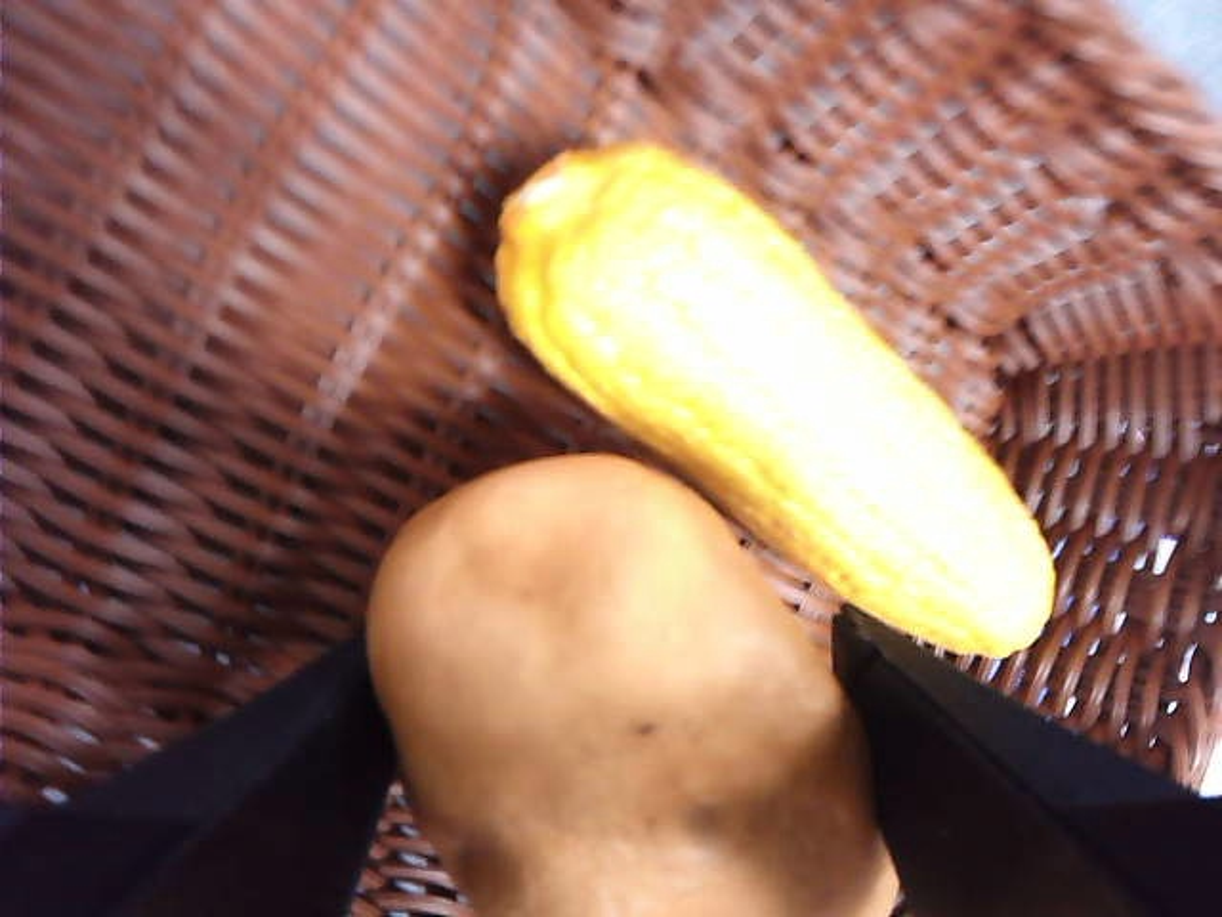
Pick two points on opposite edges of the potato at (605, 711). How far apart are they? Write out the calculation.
Physical span ≈ 5.6 cm
Opposite edges: (401, 757), (827, 662)
Span in the image = √((827 − 401)² + (757 − 662)²) = 436 px
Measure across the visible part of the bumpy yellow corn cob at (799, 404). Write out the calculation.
Physical span ≈ 12.1 cm
Opposite edges: (523, 185), (1050, 602)
Span in the image = √((1050 − 523)² + (602 − 185)²) = 672 px
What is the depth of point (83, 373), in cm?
14.3
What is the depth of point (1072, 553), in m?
0.208
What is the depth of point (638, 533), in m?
0.105
